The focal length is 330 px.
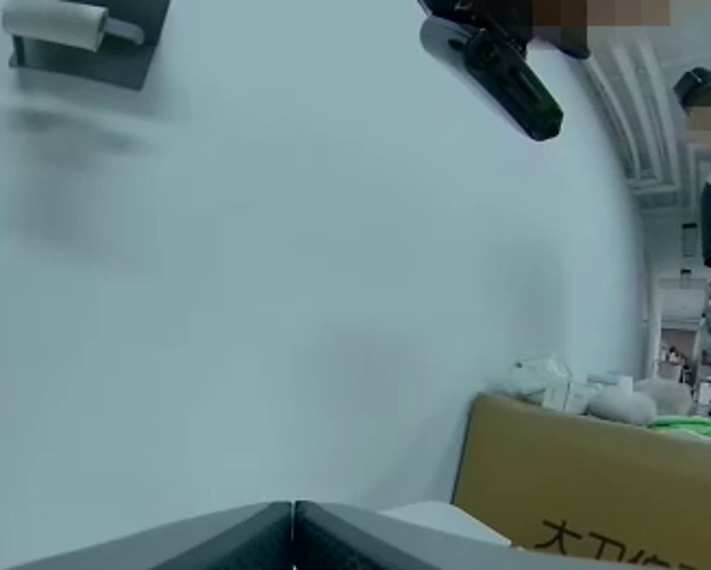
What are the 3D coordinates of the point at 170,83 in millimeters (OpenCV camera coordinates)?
(-230, -278, 371)

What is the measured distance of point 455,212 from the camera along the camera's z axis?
27.53 inches

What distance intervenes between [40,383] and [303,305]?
13.76 inches

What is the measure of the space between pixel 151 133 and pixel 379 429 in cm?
56.4

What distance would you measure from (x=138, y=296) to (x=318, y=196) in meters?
0.291

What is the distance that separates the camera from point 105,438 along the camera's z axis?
0.281 meters

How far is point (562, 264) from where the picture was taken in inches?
42.19

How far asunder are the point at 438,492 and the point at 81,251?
783 mm

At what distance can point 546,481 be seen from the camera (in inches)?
20.90

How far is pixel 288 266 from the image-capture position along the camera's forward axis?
453mm

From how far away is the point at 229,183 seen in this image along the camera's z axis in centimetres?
41.0

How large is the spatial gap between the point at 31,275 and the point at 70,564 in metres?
0.365

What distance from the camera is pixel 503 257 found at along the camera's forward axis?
31.85 inches

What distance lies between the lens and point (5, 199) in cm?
24.2

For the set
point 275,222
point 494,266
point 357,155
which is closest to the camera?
point 275,222

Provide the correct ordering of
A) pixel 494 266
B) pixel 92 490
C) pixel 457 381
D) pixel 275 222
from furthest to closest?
1. pixel 494 266
2. pixel 457 381
3. pixel 275 222
4. pixel 92 490

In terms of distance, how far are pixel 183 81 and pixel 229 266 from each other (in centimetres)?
26.4

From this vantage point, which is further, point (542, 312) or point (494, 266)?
point (542, 312)

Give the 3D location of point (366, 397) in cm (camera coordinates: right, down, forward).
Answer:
(2.1, 18.3, 52.3)

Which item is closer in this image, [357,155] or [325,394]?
[325,394]

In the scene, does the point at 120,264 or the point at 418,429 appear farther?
the point at 418,429

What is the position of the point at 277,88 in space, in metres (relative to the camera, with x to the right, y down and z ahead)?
(-0.108, -0.303, 0.468)

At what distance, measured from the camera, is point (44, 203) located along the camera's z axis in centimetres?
27.0
